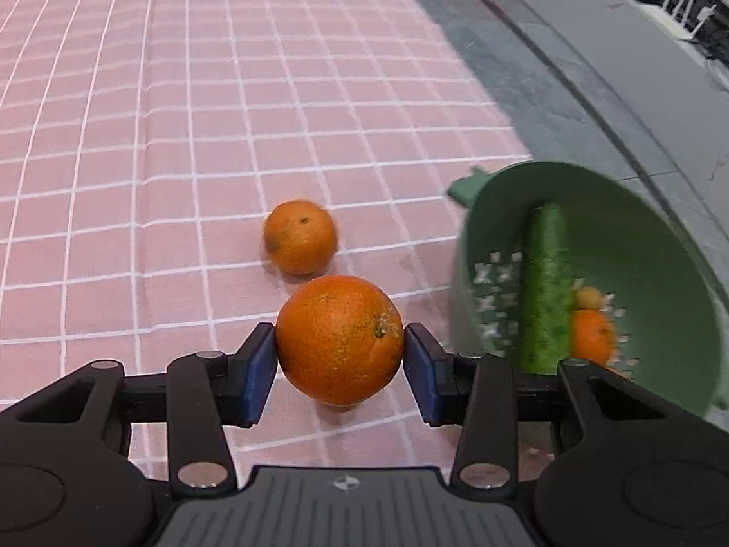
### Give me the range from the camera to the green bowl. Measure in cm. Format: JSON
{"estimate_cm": 31.3}

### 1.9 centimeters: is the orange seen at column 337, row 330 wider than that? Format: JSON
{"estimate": true}

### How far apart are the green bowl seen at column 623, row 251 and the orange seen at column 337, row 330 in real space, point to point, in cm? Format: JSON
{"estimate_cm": 27.5}

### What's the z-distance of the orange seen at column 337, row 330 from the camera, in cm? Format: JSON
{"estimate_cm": 13.2}

